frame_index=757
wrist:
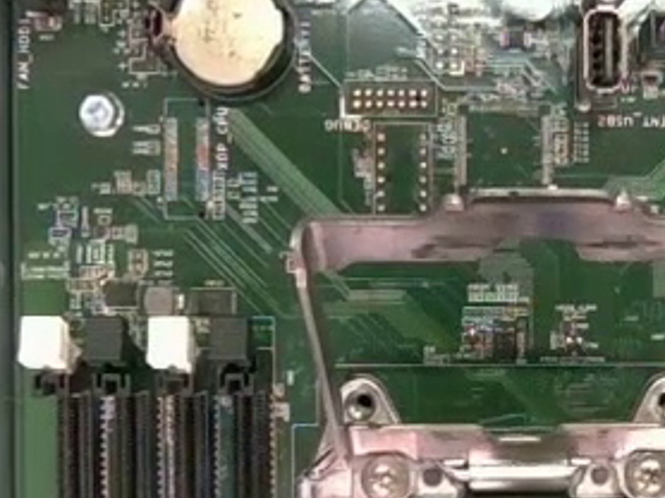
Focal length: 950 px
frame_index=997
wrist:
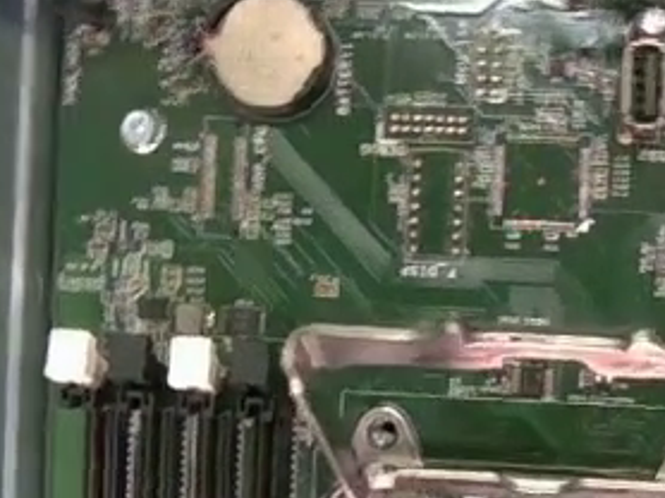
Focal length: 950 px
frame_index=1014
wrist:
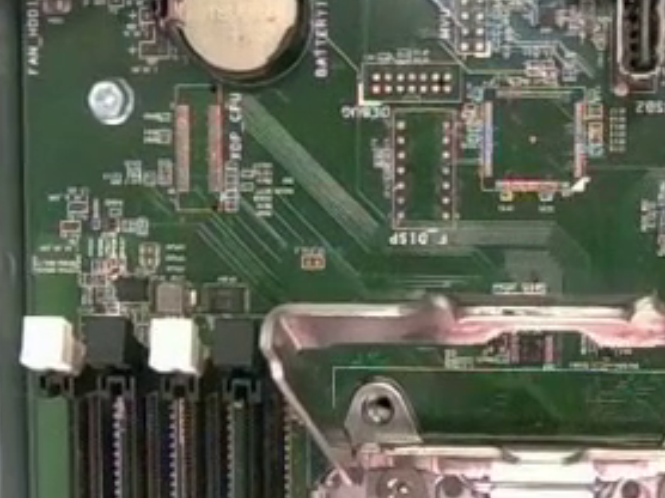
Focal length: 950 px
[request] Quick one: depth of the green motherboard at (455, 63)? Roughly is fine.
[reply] roughly 16 cm
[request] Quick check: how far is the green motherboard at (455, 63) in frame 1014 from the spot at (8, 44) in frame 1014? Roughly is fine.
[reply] roughly 8 cm
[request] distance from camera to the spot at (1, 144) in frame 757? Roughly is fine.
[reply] roughly 18 cm
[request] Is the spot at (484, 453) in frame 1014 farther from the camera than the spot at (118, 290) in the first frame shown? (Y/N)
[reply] N
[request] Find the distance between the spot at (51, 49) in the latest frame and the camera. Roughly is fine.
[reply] roughly 18 cm
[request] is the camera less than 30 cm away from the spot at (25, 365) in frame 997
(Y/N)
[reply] Y
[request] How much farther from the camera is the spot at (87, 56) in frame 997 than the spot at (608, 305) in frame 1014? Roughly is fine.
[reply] 3 cm
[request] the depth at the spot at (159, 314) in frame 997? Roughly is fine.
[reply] roughly 18 cm
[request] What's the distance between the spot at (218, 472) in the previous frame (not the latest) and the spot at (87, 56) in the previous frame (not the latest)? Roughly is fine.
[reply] roughly 8 cm
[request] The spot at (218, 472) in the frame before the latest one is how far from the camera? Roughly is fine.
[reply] roughly 17 cm
